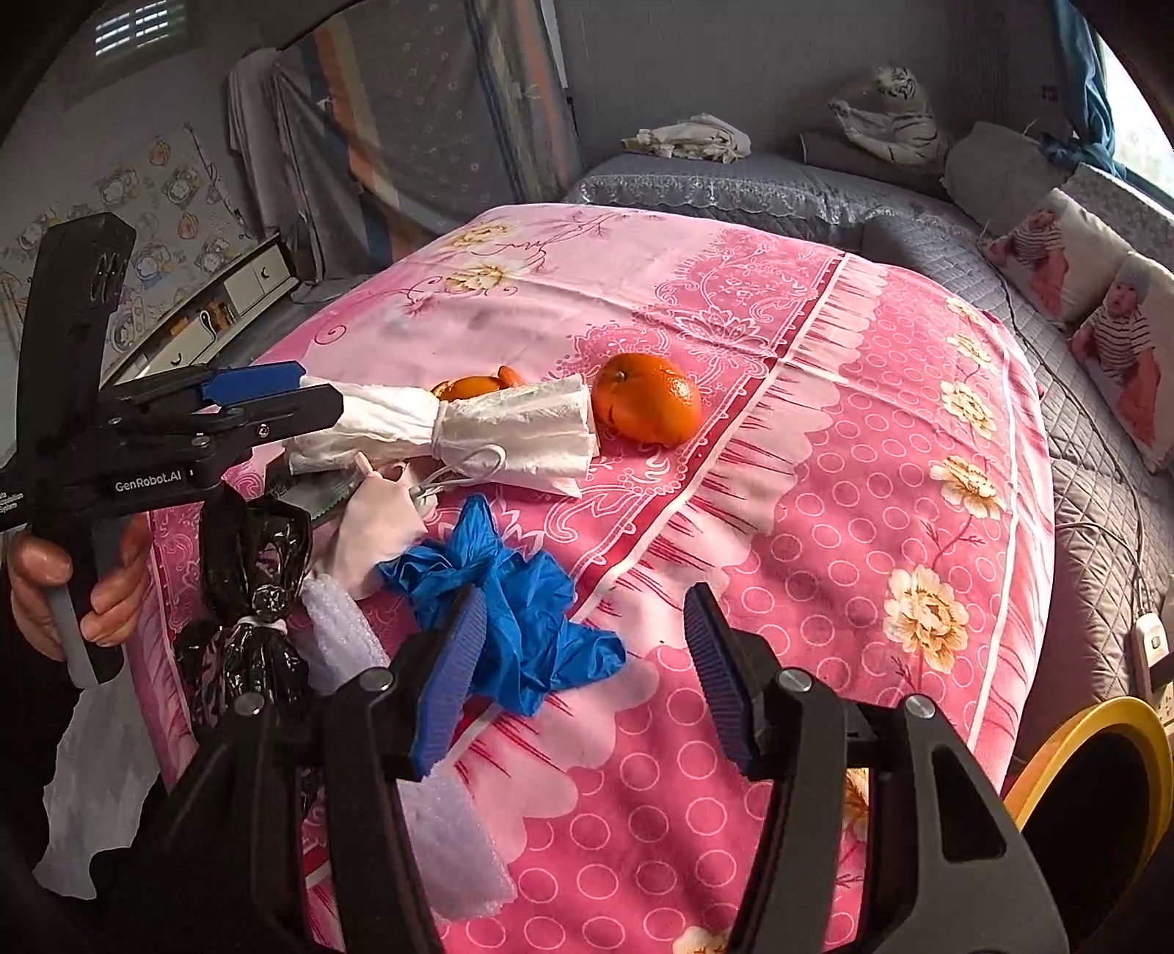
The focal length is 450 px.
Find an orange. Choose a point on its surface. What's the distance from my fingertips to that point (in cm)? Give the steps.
Where the fingertips would meet: at (589, 601), depth ≈ 12.9 cm
Orange: at (642, 395), depth ≈ 23.4 cm
Ahead = object depth - fingertip depth = 23.4 - 12.9 = 10.5 cm
Right of the fingertips ≈ 2.8 cm
Down from the fingertips ≈ -7.9 cm
Distance = √(ahead² + right² + down²) = √(10.5² + 2.8² + (-7.9)²) = 13.4 cm
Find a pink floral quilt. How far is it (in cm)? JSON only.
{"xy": [858, 498], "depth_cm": 19.8}
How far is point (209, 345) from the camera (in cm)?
187.8
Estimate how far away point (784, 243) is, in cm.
39.3
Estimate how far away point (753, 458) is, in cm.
23.0
